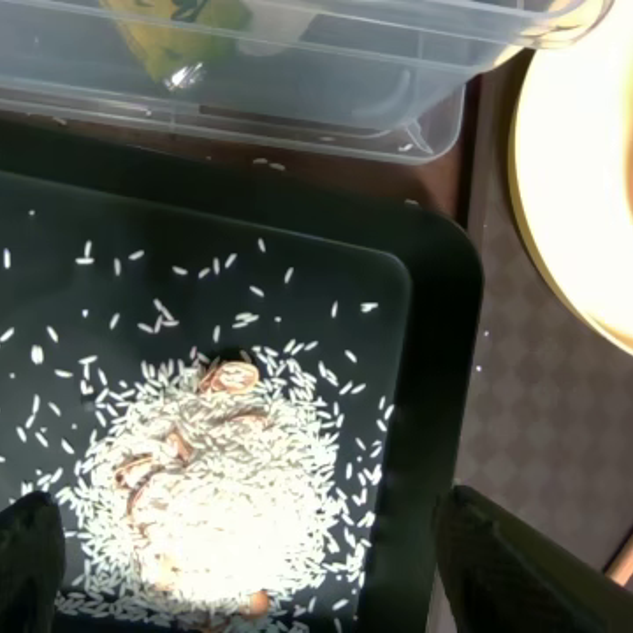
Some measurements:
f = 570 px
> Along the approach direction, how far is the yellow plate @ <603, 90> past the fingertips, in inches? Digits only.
8.0
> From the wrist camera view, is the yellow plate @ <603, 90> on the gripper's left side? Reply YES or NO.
NO
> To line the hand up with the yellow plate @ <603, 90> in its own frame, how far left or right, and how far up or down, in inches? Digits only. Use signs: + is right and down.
(6.4, -2.0)
